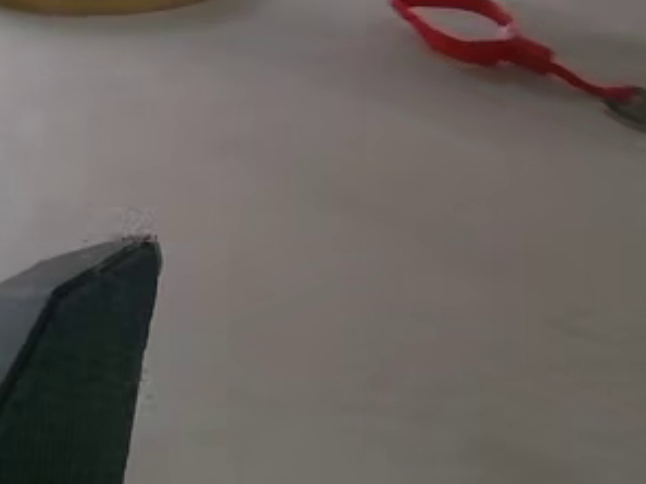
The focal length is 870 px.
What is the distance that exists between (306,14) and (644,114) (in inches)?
5.42

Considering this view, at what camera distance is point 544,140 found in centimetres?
26.0

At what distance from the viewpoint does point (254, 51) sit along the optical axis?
311 mm

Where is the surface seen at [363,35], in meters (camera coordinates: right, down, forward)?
(0.016, -0.078, 0.324)

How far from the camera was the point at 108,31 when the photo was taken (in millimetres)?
321

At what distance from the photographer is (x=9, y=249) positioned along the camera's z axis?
208 millimetres

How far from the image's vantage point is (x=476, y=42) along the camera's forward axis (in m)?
0.300

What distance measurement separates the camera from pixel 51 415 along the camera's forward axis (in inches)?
2.84

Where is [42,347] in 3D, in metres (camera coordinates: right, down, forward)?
(-0.022, 0.008, 0.071)

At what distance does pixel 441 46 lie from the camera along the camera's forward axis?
12.15 inches

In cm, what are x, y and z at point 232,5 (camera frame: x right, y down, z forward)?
(-3.6, -9.6, 34.8)

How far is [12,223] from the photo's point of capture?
0.714ft

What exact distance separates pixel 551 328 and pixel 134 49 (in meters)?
0.188

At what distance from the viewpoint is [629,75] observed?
0.300 metres
